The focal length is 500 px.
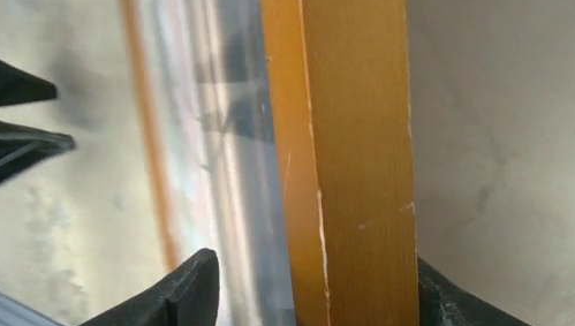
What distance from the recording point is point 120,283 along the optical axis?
20.41 inches

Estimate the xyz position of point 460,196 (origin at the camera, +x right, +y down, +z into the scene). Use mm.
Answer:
(98, 19, 277)

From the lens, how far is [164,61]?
37.2cm

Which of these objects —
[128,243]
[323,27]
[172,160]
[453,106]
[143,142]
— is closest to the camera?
[323,27]

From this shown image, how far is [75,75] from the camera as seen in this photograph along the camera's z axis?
488mm

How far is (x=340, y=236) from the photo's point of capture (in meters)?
0.093

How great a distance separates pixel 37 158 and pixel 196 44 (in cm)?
18.6

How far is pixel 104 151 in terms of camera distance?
0.485 meters

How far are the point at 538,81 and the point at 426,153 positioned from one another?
0.070 m

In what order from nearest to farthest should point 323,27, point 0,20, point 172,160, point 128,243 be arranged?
1. point 323,27
2. point 172,160
3. point 128,243
4. point 0,20

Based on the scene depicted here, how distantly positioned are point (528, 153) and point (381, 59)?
193 millimetres

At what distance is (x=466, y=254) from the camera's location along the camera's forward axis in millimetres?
281

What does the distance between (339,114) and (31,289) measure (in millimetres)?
690

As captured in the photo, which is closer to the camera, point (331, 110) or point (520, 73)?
point (331, 110)

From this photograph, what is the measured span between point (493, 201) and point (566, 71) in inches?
2.91

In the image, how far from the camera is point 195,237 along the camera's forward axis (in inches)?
14.49

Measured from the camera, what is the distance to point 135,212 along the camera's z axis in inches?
18.70

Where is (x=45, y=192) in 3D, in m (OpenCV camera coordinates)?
(-0.273, 0.035, 0.577)

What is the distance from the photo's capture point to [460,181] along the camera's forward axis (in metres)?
0.276

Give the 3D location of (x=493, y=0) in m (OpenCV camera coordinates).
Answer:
(0.102, -0.080, 0.250)

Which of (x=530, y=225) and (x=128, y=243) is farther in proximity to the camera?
(x=128, y=243)

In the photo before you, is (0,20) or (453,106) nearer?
(453,106)

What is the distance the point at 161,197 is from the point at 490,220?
0.254 m
